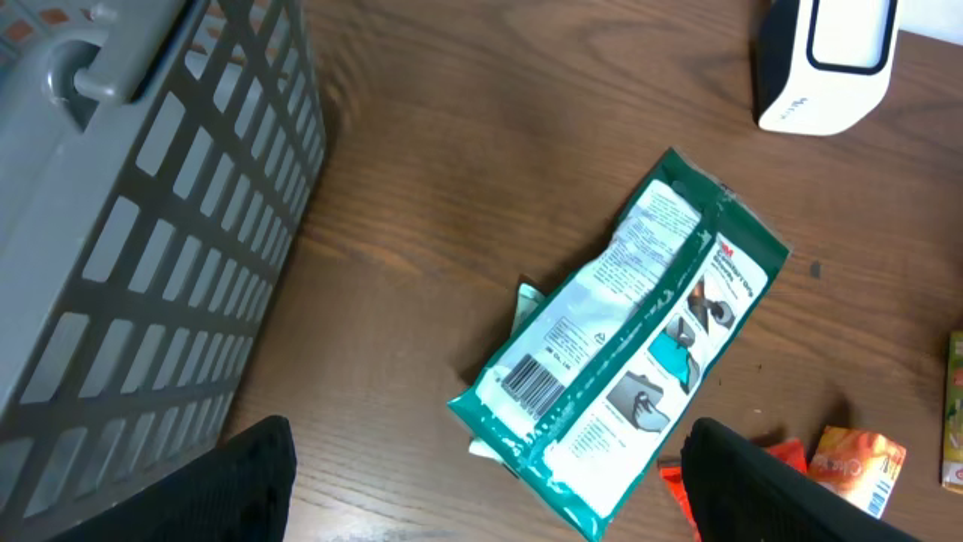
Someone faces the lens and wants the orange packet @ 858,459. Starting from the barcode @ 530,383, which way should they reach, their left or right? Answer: left
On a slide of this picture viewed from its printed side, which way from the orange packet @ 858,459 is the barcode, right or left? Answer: left
